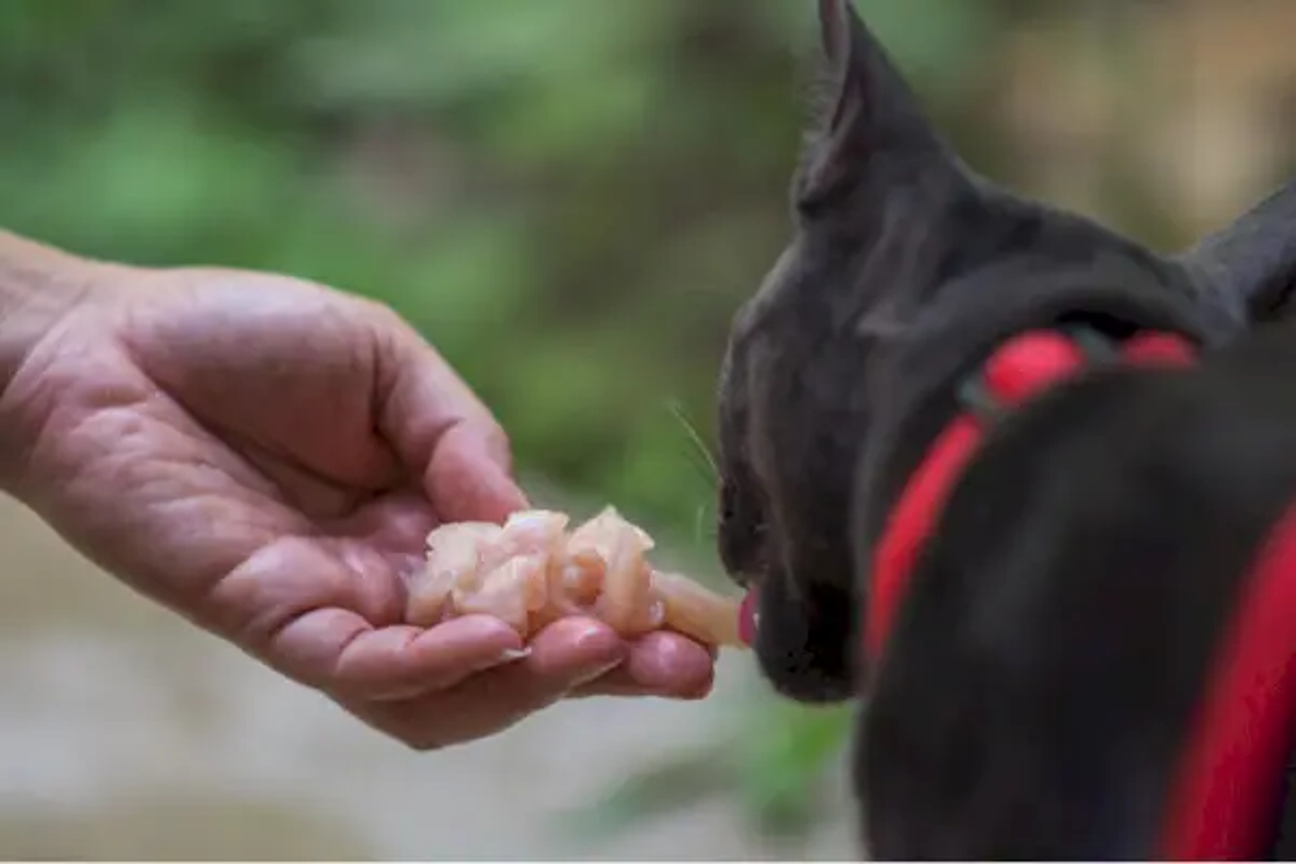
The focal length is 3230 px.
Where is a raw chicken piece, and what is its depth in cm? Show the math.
Position in the image: (562, 577)
Endpoints: (428, 560), (735, 603)
Apparent span = sqrt((735 - 428)**2 + (603 - 560)**2) = 310 px
Actual span ~ 8.0 cm
Depth = focal length * actual span / apparent span = 3230 * 8.0 / 310 = 83.4 cm
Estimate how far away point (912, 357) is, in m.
0.706
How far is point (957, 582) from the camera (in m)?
0.647
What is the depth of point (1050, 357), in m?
0.673
